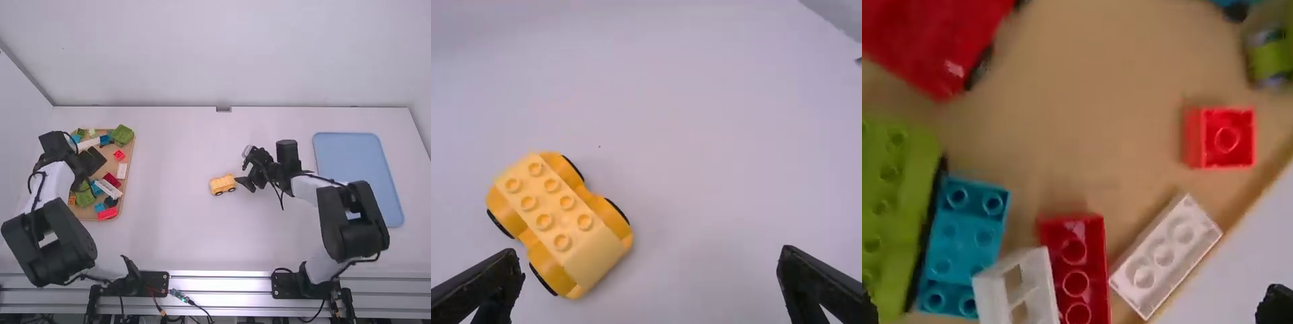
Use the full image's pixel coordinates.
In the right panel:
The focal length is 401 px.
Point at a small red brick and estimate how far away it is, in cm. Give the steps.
Location: (1219, 137)
Endpoints: (1181, 137), (1255, 137)
Size in pixels = 1255 - 1181 = 74 px
True size ≈ 3.9 cm
Distance = focal length × true size / size in pixels = 401 × 3.9 / 74 = 21.1 cm
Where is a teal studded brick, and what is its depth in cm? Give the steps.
Location: (962, 243)
Endpoints: (946, 315), (978, 182)
Size in pixels = √((978 - 946)² + (315 - 182)²) = 137 px
True size ≈ 6.4 cm
Distance = focal length × true size / size in pixels = 401 × 6.4 / 137 = 18.7 cm
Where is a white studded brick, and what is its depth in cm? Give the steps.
Location: (1166, 254)
Endpoints: (1124, 298), (1203, 210)
Size in pixels = √((1203 - 1124)² + (298 - 210)²) = 118 px
True size ≈ 6.5 cm
Distance = focal length × true size / size in pixels = 401 × 6.5 / 118 = 22.1 cm
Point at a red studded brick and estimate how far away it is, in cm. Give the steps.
Location: (1076, 281)
Endpoints: (1055, 283), (1108, 277)
Size in pixels = √((1108 - 1055)² + (283 - 277)²) = 53 px
True size ≈ 2.7 cm
Distance = focal length × true size / size in pixels = 401 × 2.7 / 53 = 20.4 cm
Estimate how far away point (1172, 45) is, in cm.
23.2
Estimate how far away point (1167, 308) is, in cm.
23.3
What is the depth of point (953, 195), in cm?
19.1
